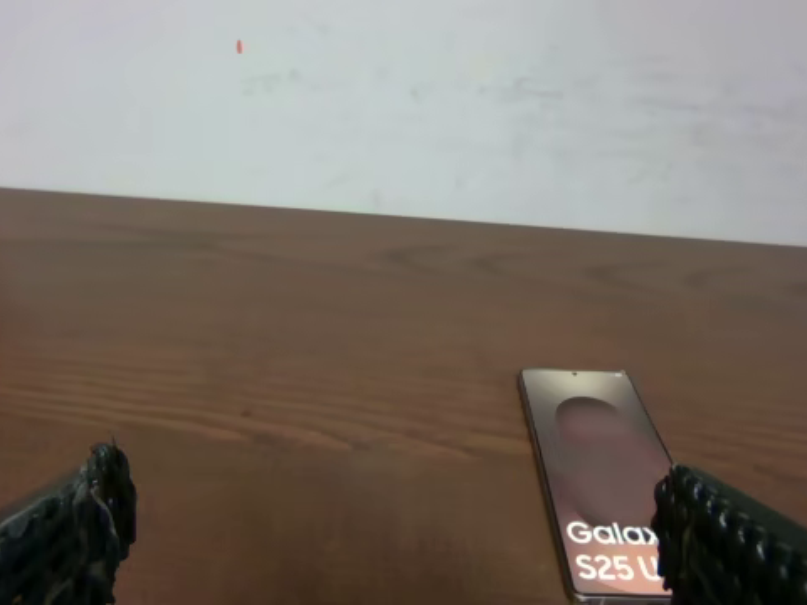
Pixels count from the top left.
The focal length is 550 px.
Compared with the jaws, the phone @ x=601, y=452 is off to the right.
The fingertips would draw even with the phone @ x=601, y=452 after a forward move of 175 mm.
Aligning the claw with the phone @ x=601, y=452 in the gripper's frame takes 113 mm to the right and 145 mm down.
